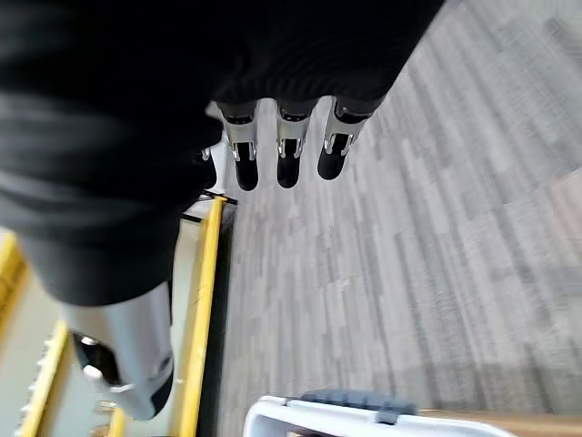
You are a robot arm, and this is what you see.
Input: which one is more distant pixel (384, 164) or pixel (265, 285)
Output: Pixel (265, 285).
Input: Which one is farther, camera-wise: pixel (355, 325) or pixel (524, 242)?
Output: Pixel (355, 325).
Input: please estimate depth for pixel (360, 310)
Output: 29.0 inches.
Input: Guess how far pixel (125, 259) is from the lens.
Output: 2.5 inches.
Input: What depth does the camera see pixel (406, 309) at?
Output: 24.5 inches.
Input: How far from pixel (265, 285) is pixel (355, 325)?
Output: 19.8 inches.
